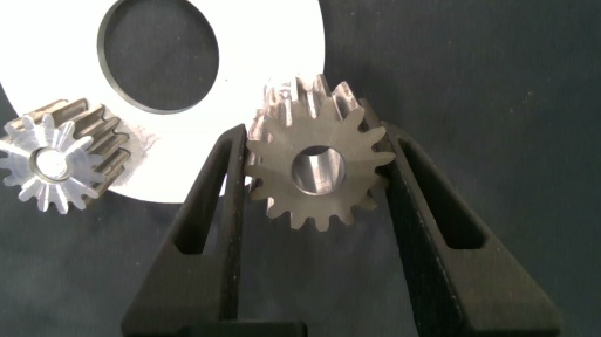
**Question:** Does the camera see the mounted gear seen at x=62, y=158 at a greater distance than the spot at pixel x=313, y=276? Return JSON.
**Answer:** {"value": false}

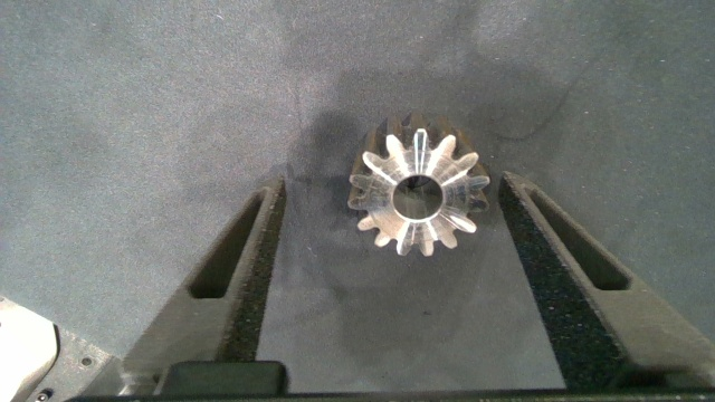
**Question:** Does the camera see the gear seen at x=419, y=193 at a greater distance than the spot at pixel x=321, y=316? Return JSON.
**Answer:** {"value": false}

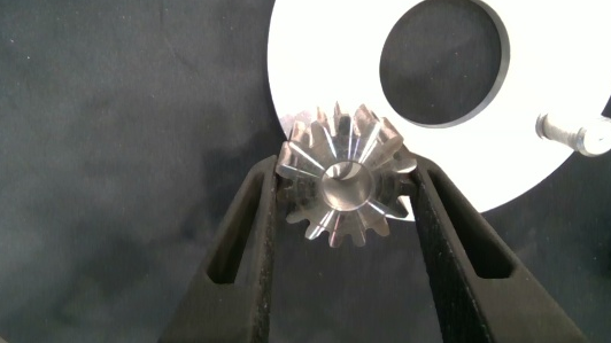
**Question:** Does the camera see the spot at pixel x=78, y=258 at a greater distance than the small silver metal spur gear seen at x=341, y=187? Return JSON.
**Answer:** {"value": true}

